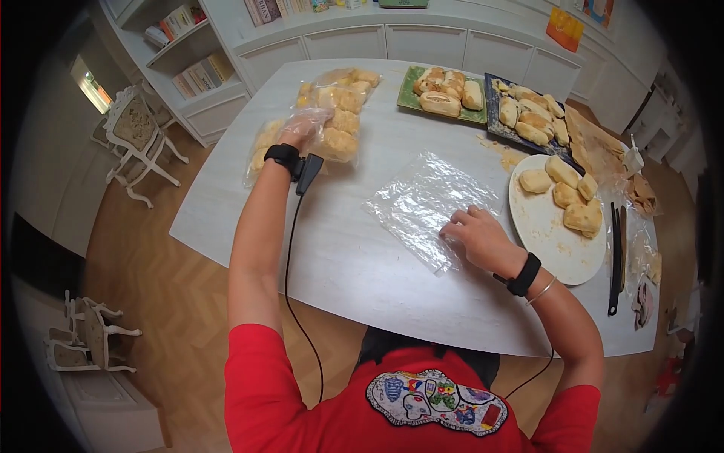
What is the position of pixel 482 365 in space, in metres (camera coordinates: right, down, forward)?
(0.312, 0.357, 0.461)

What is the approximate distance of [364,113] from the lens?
547 mm

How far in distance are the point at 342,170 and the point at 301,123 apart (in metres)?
0.154

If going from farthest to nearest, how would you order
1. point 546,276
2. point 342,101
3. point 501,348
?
point 342,101
point 501,348
point 546,276

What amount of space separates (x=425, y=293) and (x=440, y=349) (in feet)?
0.618

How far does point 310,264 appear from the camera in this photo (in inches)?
16.62

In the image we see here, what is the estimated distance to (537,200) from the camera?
1.285ft

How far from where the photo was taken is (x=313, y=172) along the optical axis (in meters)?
0.372

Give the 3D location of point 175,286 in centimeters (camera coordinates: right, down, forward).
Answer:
(-151.0, 46.8, 136.0)

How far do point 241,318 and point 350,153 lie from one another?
0.325 m

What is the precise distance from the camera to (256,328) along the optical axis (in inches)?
7.99

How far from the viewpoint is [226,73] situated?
3.997 ft

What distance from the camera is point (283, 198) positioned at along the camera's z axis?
1.062 feet

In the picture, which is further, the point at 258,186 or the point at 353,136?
the point at 353,136

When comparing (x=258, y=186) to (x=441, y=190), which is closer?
(x=258, y=186)

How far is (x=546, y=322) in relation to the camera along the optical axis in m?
0.220

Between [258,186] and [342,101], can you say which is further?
[342,101]

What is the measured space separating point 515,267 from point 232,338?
14.00 inches

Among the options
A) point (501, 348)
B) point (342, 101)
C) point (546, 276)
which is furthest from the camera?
point (342, 101)

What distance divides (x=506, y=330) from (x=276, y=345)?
0.368m

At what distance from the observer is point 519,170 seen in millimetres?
407

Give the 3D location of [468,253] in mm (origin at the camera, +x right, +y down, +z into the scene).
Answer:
(162, 38, 323)

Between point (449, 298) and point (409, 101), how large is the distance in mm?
480
